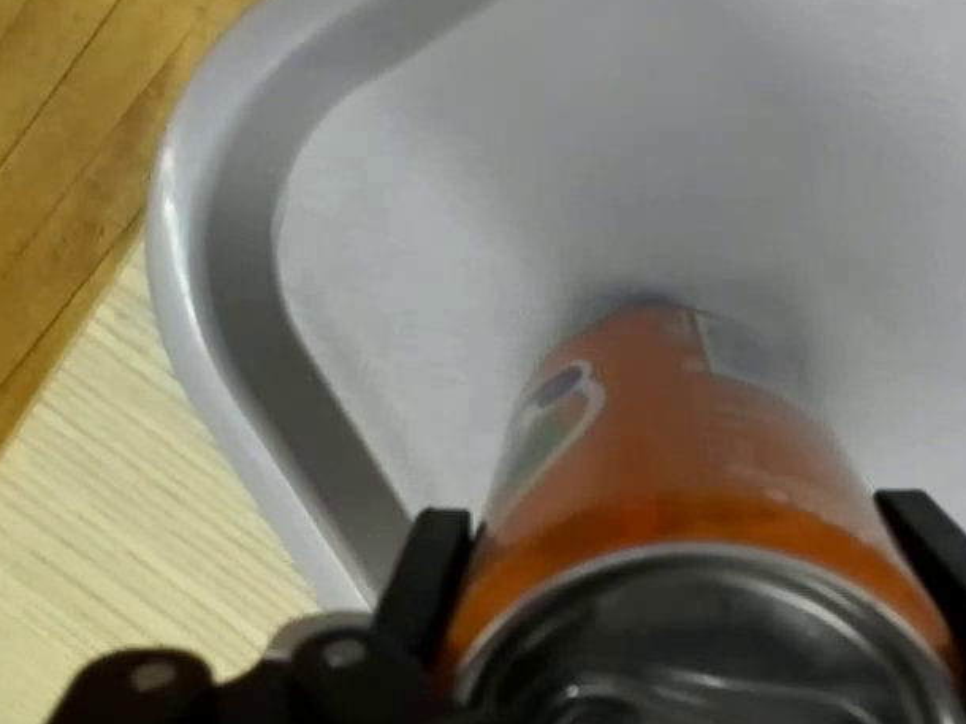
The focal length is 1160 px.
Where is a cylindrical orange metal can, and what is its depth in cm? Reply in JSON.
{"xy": [700, 609], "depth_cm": 12.6}
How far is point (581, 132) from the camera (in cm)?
21.0
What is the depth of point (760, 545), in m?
0.12
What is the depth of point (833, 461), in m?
0.15
